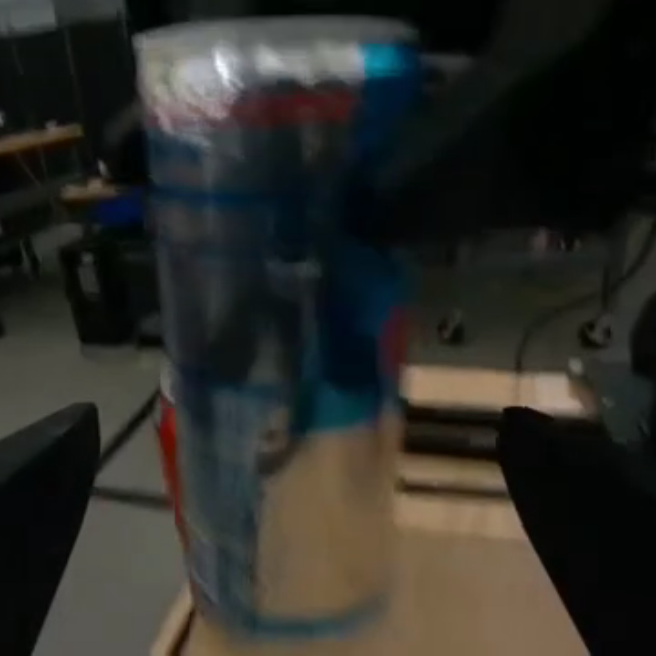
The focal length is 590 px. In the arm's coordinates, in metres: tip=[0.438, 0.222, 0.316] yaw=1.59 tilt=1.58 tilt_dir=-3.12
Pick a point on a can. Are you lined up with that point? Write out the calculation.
Can: pixel (276, 328)
Where the gripper would land, going straight down: (306, 436)
Gap right in the image ~ -0.003 m
Gap up in the image ~ 0.001 m
Image right, in the arm's axes = (cos(yaw), sin(yaw)) = (cos(1.59), sin(1.59)) = (-0.019, 1.000)
Image up, in the arm's axes = (-sin(yaw), cos(yaw)) = (-1.000, -0.019)
Move = gap right * image right + gap up * image up = -0.003 * (-0.019, 1.000) + 0.001 * (-1.000, -0.019) = (-0.001, -0.003) m
Target = tip + move = (0.438, 0.222) + (-0.001, -0.003) = (0.437, 0.219) m
Length of the move = sqrt((-0.001)**2 + (-0.003)**2) = 0.003 m
Lined up (within 0.02 m)? 0.003 < 0.02, so yes
